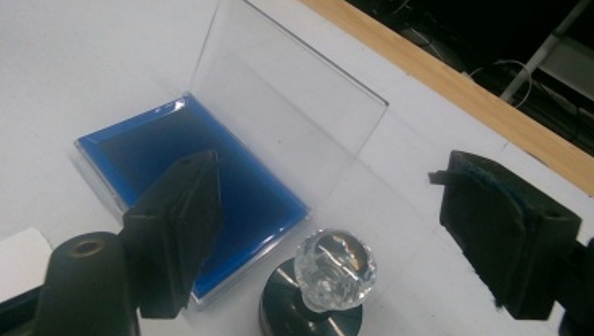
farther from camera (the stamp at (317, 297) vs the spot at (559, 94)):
spot at (559, 94)
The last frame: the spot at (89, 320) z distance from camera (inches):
1.9
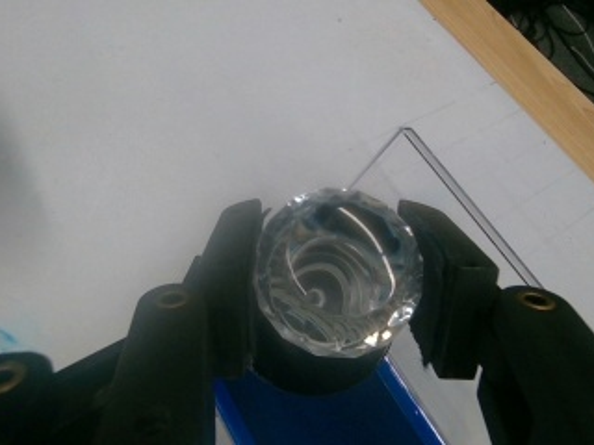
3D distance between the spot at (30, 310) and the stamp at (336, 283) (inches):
7.2
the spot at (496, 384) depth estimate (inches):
2.7
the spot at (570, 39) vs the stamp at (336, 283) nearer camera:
stamp at (336, 283)
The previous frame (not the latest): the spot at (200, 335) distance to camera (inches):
7.1
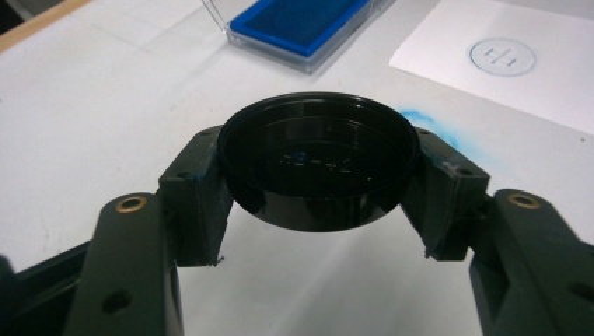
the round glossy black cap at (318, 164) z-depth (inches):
3.6
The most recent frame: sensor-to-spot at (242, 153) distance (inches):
3.6
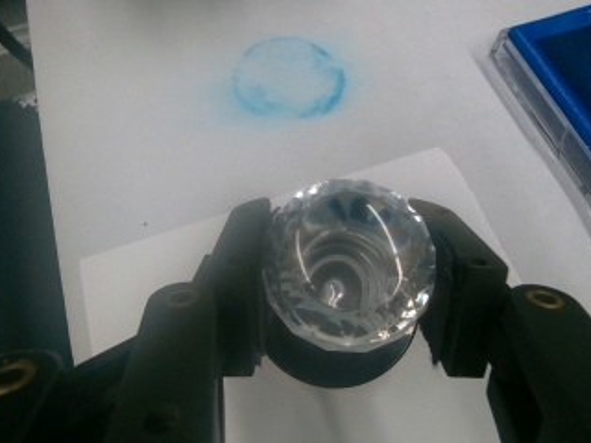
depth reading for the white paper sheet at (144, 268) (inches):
5.7
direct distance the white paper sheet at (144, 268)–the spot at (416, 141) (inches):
4.6
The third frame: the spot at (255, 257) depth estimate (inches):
5.9
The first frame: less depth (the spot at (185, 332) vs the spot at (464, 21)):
spot at (185, 332)
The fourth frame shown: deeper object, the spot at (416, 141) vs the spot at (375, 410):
spot at (416, 141)
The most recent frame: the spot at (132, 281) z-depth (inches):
5.7
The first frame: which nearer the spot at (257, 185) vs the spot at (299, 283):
spot at (299, 283)
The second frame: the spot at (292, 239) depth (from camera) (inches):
3.6
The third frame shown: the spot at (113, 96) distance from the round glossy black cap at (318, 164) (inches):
8.6
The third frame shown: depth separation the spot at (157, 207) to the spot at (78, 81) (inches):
7.5
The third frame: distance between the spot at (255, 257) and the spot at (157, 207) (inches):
3.5
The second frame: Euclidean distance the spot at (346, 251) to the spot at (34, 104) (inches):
9.8
